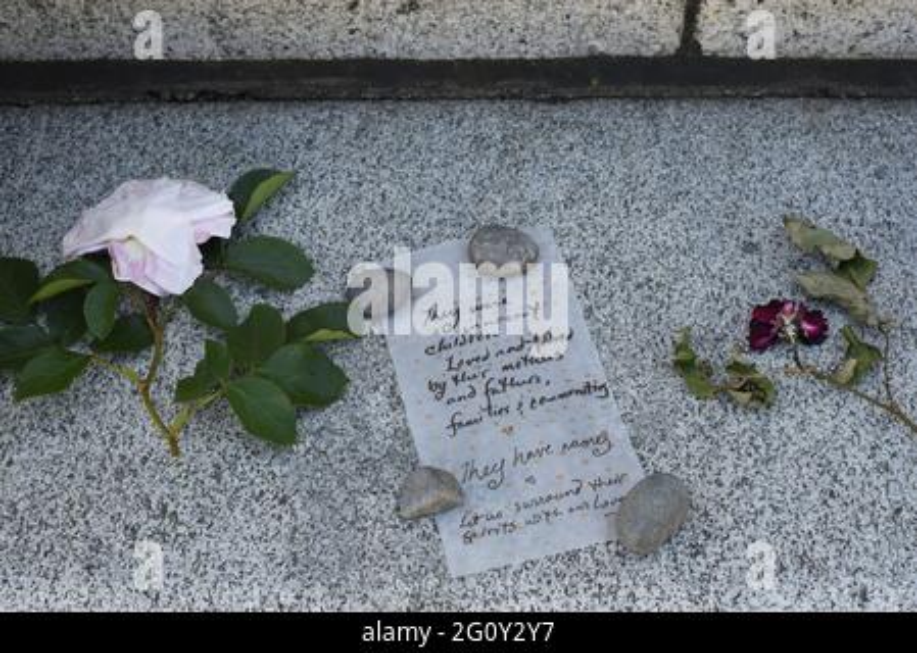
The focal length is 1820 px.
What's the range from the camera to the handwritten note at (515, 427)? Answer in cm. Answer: Roughly 98.8 cm.
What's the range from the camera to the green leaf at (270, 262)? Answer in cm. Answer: Roughly 103.5 cm.
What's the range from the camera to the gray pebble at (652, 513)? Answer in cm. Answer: Roughly 93.2 cm.
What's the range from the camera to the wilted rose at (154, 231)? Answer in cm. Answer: Roughly 101.8 cm.
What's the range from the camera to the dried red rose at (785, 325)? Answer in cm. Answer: Roughly 100.4 cm.
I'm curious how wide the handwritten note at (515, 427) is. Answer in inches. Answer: Roughly 4.2 in.
